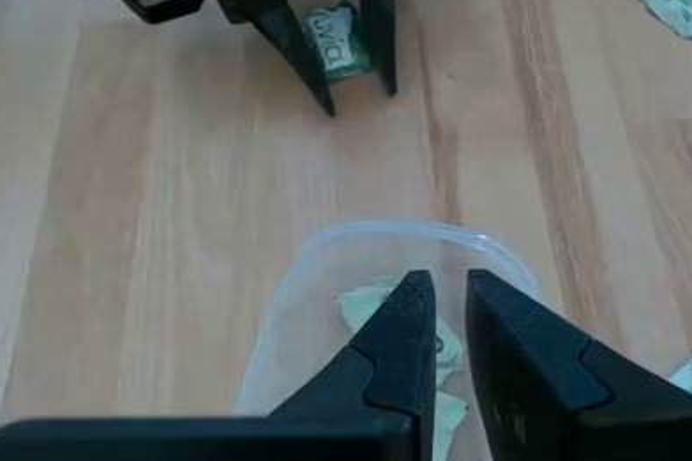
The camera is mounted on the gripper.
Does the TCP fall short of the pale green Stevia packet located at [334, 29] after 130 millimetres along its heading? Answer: yes
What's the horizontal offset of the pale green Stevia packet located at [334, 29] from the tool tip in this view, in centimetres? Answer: Laterally, the pale green Stevia packet located at [334, 29] lies away from the gripper tips by 4.1 centimetres left.
